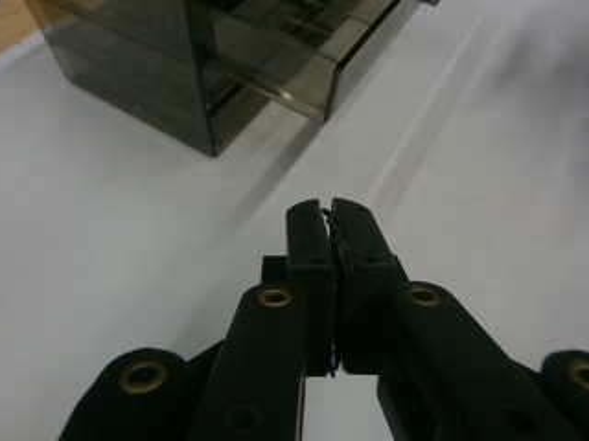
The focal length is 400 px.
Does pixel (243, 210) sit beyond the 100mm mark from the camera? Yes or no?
yes

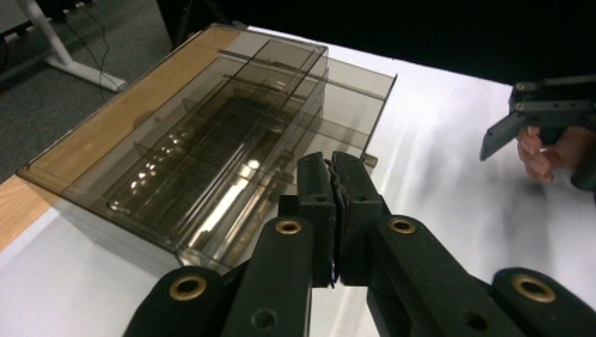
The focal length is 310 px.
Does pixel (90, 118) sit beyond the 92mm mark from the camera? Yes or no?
yes

